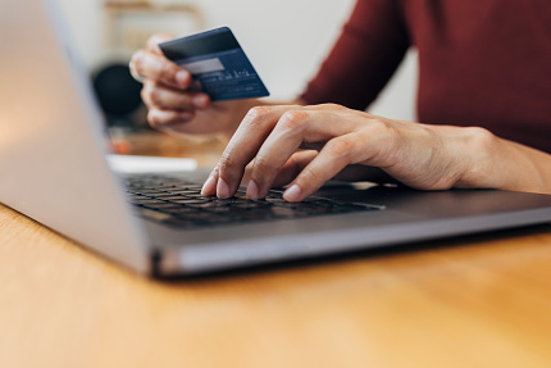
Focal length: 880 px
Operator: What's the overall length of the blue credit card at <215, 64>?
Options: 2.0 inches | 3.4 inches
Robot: 3.4 inches
